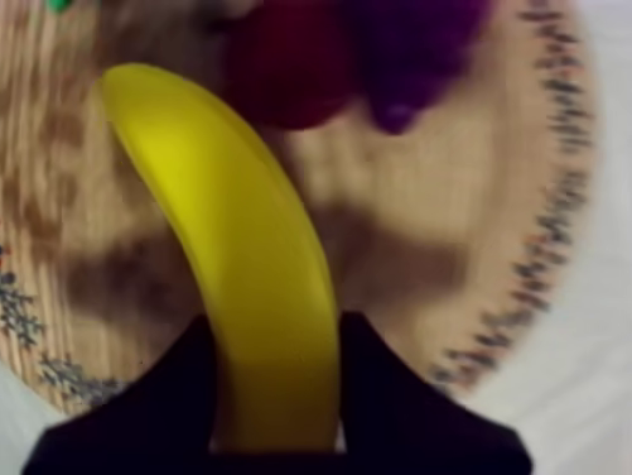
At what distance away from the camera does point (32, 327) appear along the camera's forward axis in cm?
17.9

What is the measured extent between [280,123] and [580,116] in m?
0.14

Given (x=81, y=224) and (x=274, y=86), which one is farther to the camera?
(x=81, y=224)

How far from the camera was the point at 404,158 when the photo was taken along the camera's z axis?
0.20m

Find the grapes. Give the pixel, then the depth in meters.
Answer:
(416, 52), 0.158 meters

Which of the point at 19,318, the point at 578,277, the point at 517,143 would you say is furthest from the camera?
the point at 578,277

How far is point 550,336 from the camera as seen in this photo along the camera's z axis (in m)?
0.23

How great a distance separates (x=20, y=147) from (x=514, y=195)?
0.21m

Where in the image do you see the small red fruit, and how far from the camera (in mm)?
(289, 65), 152 mm

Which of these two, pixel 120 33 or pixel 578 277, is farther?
pixel 578 277

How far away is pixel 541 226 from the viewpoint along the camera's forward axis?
0.20 metres

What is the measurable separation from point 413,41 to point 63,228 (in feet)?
0.49

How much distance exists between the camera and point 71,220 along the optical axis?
0.587 ft

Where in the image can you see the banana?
(218, 215)

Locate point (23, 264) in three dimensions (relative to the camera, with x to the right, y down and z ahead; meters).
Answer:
(-0.120, 0.011, 0.176)

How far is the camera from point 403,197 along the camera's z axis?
0.20 m

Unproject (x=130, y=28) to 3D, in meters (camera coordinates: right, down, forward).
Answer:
(-0.073, -0.083, 0.172)

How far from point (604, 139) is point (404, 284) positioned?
127 mm

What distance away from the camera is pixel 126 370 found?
0.19m

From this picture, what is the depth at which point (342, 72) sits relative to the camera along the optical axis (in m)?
0.16
